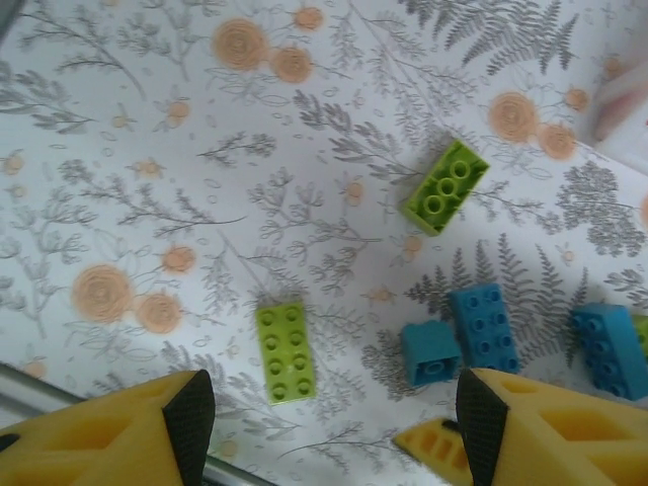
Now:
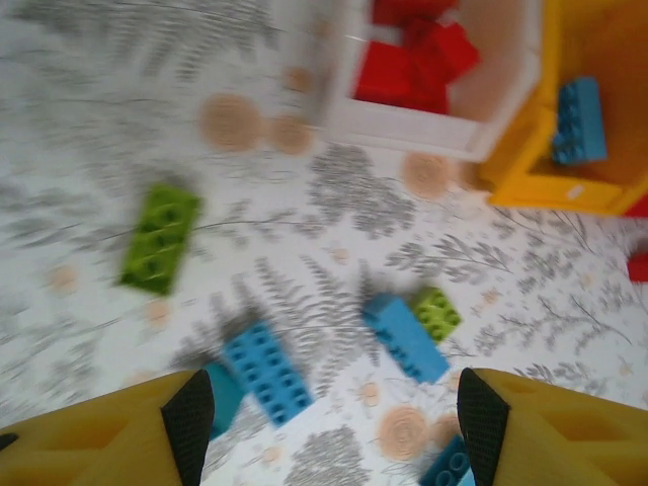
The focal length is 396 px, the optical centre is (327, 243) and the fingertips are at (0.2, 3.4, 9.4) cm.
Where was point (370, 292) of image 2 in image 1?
[583, 298]
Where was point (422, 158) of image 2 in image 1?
out of view
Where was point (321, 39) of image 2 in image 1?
[607, 74]
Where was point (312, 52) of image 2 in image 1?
[596, 81]
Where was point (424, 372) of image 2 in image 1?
[631, 388]
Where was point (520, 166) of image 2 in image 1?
out of view
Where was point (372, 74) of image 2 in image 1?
out of view
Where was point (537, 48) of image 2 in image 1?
out of view
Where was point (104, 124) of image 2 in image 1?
[421, 87]
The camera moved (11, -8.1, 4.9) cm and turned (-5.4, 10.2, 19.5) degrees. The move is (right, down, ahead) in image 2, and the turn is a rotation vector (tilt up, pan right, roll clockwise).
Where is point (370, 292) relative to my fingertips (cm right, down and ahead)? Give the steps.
Match in image 1: (583, 298)
Lens distortion: small
Without the rotation = (583, 298) rotated by (5.4, -10.2, -19.5) degrees = (491, 188)
Disparity in x = 491 − 370 = 121 px
Pixels from centre = 491 − 327 = 164 px
Depth = (focal length × move right − pixels from centre × move ahead) / disparity = (396 × 11 − 164 × 4.9) / 121 = (4356 − 803.6) / 121 = 3552.4 / 121 = 29.4 cm
Right of the camera = (x − centre x) × depth / focal length = (370 − 327) × 29.4 / 396 = 3.2 cm
Down from the camera = (y − centre y) × depth / focal length = (292 − 243) × 29.4 / 396 = 3.6 cm
From the fingertips = (right, down, depth) − fingertips = (3.2, 3.6, 29.4) − (0.2, 3.4, 9.4) = (3.0, 0.2, 20.0) cm
Between the fingers? no
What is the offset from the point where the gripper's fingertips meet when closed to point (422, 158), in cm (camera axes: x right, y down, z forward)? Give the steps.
Match in image 1: out of view, so can't triangulate
Estimated depth ≈ 30.0 cm
Right of the camera = (x − centre x) × depth / focal length = (422 − 327) × 30.0 / 396 = 7.2 cm
Down from the camera = (y − centre y) × depth / focal length = (158 − 243) × 30.0 / 396 = -6.4 cm
From the fingertips = (right, down, depth) − fingertips = (7.2, -6.4, 30.0) − (0.2, 3.4, 9.4) = (7.0, -9.8, 20.6) cm
Between the fingers? no
